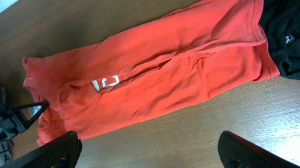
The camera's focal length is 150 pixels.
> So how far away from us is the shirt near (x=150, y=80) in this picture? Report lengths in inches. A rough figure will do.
15 inches.
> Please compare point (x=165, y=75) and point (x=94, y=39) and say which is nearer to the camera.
Point (x=165, y=75).
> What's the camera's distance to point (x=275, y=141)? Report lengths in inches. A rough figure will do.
12 inches.
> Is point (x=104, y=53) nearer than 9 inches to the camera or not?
No.
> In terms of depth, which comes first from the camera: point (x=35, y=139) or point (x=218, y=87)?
Point (x=218, y=87).
